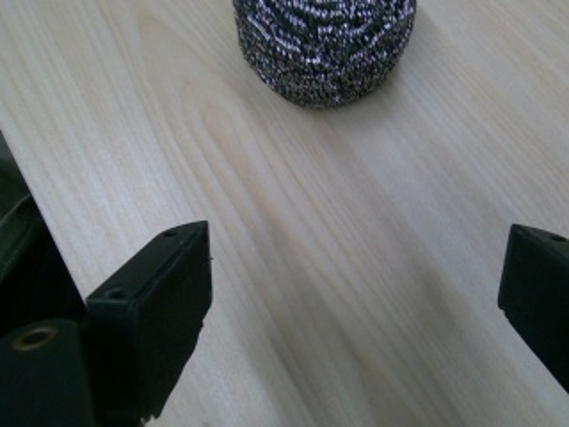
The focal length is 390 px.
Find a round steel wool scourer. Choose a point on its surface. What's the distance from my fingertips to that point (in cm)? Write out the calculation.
Where the fingertips would meet: at (348, 235), depth ~ 11.2 cm
Round steel wool scourer: at (322, 47), depth ~ 11.4 cm
Forward = object depth - fingertip depth = 11.4 - 11.2 = 0.2 cm
Right of the fingertips ~ -0.7 cm
Down from the fingertips ~ -5.5 cm
Straight-line distance = sqrt(forward**2 + right**2 + down**2) = sqrt(0.2**2 + (-0.7)**2 + (-5.5)**2) = 5.5 cm
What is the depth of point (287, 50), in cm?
11.5
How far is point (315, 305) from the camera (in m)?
0.128
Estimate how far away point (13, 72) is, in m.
0.153
